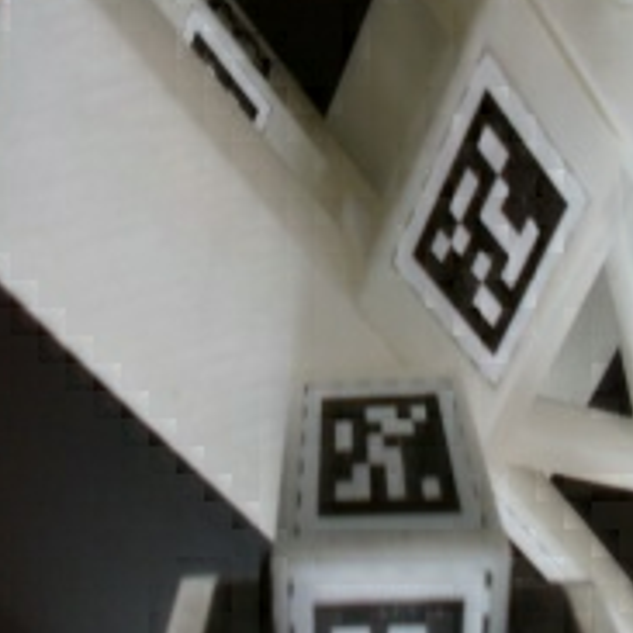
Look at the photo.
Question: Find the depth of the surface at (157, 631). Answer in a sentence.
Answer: It's roughly 21.9 centimeters from the lens.

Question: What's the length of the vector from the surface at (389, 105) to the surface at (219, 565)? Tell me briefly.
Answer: Estimated: 11.9 centimeters.

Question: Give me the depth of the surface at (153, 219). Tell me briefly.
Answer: About 13.3 centimeters.

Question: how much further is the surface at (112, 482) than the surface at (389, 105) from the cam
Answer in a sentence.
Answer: It's 3.0 centimeters deeper.

